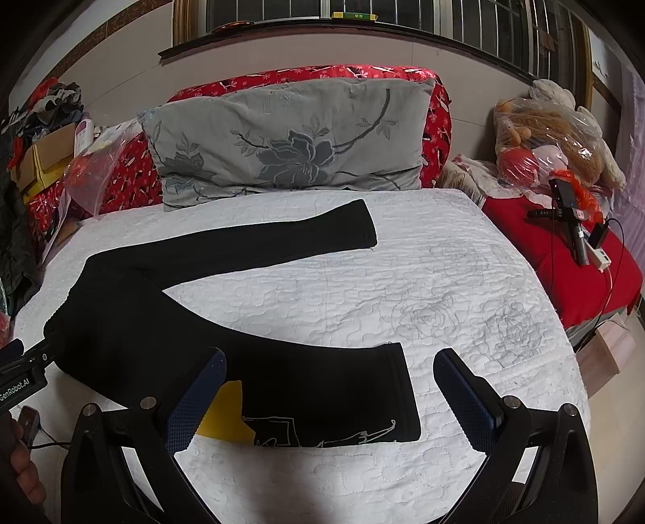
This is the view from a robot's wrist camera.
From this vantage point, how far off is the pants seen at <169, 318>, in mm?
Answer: 250 mm
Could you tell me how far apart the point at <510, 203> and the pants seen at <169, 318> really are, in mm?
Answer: 819 mm
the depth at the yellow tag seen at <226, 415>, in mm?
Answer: 187 mm
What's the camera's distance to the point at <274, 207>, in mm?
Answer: 453 mm
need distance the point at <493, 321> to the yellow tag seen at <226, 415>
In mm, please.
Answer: 320 mm
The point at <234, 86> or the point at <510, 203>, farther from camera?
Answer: The point at <510, 203>
